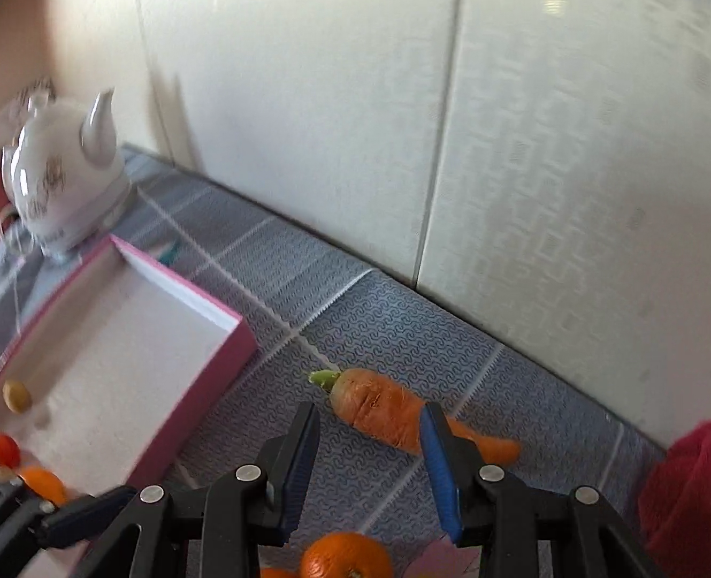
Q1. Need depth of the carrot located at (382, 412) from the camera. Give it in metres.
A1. 0.140

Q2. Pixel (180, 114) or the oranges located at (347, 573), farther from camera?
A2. pixel (180, 114)

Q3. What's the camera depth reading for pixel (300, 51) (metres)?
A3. 0.167

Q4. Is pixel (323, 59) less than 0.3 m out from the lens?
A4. Yep

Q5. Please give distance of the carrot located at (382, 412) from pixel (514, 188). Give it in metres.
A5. 0.125

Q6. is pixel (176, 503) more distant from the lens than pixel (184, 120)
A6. Nope

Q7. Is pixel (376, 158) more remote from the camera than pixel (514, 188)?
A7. Yep

